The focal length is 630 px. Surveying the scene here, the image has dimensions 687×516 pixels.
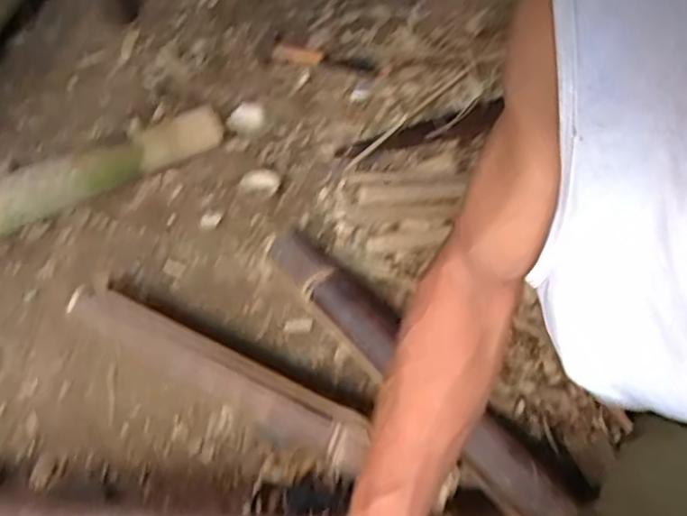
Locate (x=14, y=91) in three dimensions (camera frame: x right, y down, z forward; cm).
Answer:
(-55.9, -28.3, 107.5)

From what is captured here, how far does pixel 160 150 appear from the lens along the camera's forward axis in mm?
934

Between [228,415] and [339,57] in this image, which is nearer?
[228,415]

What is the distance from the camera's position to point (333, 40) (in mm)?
1193

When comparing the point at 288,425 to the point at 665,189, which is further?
the point at 288,425

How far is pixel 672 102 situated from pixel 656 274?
0.275ft

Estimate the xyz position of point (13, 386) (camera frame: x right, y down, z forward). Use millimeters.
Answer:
(-365, 142, 699)

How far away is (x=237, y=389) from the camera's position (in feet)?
2.127

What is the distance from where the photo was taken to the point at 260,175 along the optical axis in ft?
3.054

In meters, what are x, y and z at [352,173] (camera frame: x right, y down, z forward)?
(0.013, -0.124, 0.929)

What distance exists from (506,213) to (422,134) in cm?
62.9

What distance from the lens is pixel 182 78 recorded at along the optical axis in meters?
1.128

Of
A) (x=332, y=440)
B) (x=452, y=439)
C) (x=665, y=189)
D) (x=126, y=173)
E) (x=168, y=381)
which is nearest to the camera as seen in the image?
(x=665, y=189)

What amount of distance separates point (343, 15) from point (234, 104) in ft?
1.079

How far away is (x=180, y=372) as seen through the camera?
68.9 centimetres

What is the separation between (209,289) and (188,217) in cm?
13.7

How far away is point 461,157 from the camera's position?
0.934m

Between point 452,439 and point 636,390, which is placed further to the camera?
point 452,439

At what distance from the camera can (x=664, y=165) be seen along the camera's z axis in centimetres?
26.9

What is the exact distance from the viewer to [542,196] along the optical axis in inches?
13.49

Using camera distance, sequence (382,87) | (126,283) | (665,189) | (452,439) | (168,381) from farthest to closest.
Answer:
(382,87) > (126,283) > (168,381) > (452,439) > (665,189)

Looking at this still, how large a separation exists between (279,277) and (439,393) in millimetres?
417

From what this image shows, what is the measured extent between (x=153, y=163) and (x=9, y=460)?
1.480ft
